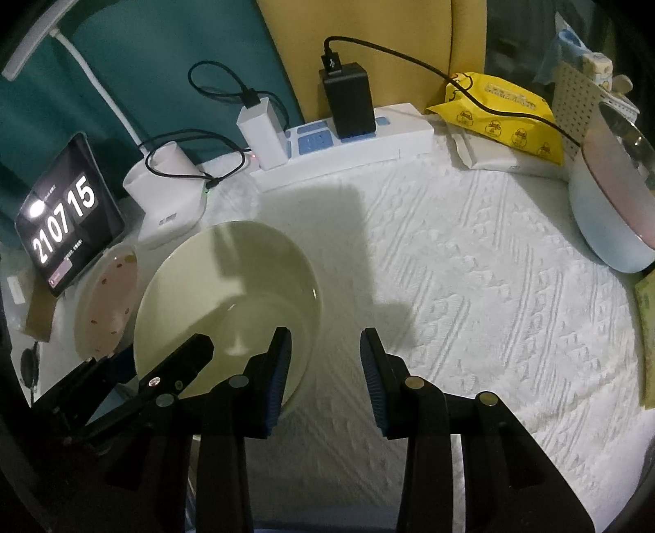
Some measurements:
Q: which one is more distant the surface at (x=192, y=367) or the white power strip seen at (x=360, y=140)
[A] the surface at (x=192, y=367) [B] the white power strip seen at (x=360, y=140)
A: B
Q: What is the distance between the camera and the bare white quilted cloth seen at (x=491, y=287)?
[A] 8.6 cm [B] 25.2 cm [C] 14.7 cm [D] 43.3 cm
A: C
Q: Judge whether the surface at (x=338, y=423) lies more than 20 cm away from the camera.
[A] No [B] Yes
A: A
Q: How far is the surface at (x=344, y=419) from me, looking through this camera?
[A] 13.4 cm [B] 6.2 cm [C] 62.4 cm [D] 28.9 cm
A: A
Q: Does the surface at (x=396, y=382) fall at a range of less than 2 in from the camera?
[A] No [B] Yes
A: A
